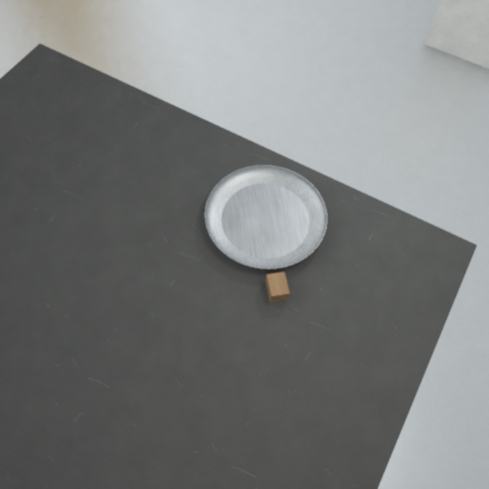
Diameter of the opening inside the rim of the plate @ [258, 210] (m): 0.25 m
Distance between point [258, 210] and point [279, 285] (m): 0.19 m
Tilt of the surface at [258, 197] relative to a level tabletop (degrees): 0°
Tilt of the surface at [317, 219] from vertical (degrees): 69°
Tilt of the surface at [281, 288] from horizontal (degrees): 0°
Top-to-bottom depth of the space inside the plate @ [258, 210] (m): 0.02 m
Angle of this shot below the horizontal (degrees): 61°
